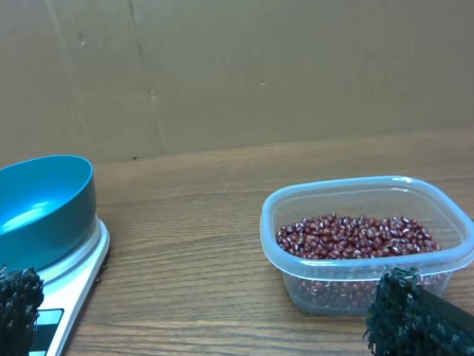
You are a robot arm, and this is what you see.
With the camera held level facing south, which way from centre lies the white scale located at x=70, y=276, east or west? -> east
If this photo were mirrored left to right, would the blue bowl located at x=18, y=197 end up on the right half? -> yes
